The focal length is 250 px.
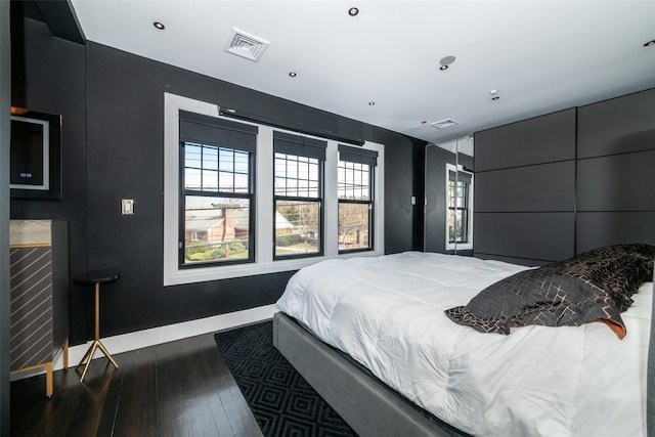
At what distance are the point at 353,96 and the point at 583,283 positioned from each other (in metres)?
3.00

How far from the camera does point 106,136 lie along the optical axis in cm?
230

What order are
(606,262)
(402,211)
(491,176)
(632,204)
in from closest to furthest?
(606,262) < (632,204) < (491,176) < (402,211)

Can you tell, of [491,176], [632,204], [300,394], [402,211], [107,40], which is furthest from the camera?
[402,211]

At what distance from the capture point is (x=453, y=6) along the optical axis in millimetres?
1851

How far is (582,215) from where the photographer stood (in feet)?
10.0

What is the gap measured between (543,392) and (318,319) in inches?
47.3

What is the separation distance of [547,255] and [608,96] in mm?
2064

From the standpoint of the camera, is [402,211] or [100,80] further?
[402,211]

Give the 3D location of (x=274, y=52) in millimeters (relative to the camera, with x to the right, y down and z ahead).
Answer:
(-495, -1558, 2385)

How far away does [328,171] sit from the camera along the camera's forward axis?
3709 mm

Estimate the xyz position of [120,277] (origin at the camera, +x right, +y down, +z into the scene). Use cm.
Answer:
(-189, 54, 231)

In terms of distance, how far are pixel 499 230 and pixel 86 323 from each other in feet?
16.3

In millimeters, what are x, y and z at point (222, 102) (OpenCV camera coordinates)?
(-1192, -1314, 2885)

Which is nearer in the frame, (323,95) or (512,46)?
(512,46)

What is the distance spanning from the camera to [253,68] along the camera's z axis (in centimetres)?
264

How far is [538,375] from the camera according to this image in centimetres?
83

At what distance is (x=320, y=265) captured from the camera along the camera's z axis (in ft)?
7.19

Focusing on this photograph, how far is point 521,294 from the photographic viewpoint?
1067mm

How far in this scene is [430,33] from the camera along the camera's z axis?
2121mm

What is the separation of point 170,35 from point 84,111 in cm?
100

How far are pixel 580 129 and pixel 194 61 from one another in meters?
4.46

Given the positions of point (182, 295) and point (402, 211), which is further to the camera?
point (402, 211)
